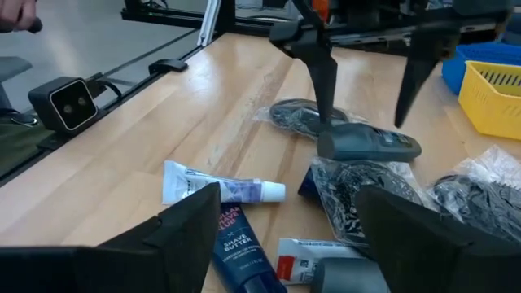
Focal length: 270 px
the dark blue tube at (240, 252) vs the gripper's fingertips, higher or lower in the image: lower
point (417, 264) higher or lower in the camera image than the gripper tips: lower
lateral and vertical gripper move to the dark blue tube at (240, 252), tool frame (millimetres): left 23, then down 58
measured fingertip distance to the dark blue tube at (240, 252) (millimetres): 70
